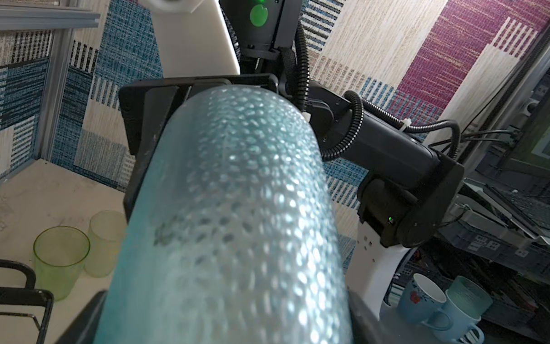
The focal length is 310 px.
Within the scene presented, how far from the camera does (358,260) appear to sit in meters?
0.511

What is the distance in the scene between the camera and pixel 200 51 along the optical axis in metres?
0.171

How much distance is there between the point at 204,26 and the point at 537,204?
1.016 m

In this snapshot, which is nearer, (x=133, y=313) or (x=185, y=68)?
(x=133, y=313)

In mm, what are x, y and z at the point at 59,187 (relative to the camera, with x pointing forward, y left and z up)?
(667, 520, -37)

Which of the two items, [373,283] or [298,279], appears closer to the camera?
[298,279]

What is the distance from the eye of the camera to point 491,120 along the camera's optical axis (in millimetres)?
804

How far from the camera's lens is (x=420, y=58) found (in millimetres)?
741

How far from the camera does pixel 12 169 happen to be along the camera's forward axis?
0.650 meters

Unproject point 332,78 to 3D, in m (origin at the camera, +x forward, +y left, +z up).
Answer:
(0.735, -0.129, 0.211)

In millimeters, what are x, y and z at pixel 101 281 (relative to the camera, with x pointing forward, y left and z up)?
(555, 329, -194)

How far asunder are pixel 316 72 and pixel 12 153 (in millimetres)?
743

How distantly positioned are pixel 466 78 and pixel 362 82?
23.9 centimetres

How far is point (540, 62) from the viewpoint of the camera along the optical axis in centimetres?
75.1

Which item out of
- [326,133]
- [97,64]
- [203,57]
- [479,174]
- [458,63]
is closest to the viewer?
[203,57]

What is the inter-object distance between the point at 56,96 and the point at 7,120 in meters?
0.136

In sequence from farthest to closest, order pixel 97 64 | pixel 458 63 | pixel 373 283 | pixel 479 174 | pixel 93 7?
pixel 479 174 → pixel 458 63 → pixel 97 64 → pixel 93 7 → pixel 373 283

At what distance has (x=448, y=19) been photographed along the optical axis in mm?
710

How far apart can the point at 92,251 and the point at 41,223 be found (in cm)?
15.9

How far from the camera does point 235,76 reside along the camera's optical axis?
0.185 m

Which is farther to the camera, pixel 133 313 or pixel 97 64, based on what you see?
pixel 97 64

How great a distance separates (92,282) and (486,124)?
3.021 ft

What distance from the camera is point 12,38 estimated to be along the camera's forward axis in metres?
0.490
